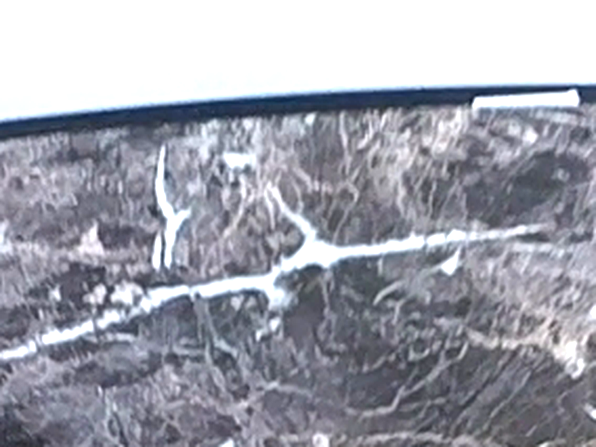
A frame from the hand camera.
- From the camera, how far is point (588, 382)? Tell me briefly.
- Somewhere near 26.5 centimetres.
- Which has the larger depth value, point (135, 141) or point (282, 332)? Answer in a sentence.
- My answer is point (135, 141).
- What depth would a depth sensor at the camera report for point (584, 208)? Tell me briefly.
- Depth: 31.6 centimetres.
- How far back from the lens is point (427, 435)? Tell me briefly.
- About 25.9 centimetres from the camera.
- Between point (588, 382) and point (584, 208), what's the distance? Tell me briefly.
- Estimated: 8.9 centimetres.
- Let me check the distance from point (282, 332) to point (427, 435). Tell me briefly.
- 7.2 centimetres or so.
